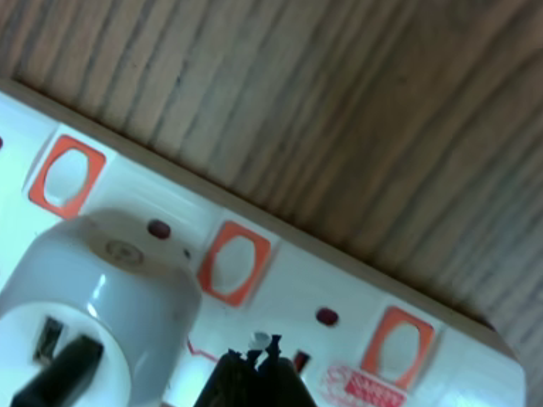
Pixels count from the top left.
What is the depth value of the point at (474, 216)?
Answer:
145mm
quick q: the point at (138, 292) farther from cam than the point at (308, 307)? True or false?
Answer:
false
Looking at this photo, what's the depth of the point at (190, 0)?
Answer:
139mm
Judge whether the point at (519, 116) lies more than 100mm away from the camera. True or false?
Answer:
true
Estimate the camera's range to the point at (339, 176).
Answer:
146mm
